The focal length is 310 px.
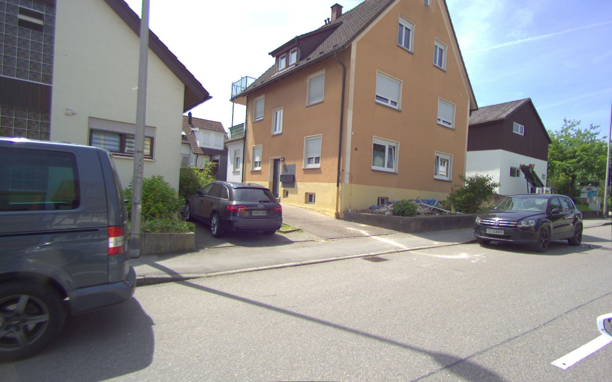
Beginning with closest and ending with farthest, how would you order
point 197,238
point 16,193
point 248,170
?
point 16,193 → point 197,238 → point 248,170

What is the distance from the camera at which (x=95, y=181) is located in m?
3.14

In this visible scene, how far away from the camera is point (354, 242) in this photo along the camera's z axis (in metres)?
8.49

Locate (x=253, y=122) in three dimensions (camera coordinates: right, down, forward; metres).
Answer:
(-3.32, -4.12, 18.84)

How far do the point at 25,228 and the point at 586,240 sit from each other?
1439 centimetres

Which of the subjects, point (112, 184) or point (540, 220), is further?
point (540, 220)

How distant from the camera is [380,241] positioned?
29.1ft

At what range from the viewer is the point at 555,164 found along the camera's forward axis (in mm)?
27870

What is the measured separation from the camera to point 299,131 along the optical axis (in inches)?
593

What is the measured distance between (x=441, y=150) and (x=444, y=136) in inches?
31.4

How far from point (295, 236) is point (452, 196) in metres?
10.0

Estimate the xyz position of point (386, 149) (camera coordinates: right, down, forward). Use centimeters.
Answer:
(359, -195, 1446)

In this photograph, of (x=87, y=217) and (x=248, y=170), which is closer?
(x=87, y=217)

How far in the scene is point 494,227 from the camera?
9.10 m

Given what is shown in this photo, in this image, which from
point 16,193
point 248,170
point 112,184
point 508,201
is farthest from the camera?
point 248,170

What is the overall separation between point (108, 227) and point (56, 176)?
634 millimetres

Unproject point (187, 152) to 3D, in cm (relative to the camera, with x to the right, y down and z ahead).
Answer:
(-1424, -471, 3708)

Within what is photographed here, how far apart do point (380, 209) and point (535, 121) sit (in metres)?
22.3

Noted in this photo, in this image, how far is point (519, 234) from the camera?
8690mm

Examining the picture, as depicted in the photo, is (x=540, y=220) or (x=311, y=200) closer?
(x=540, y=220)

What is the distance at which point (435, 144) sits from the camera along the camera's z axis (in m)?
16.7

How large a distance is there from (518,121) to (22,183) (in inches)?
1151

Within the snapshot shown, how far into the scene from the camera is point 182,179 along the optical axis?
41.3 ft
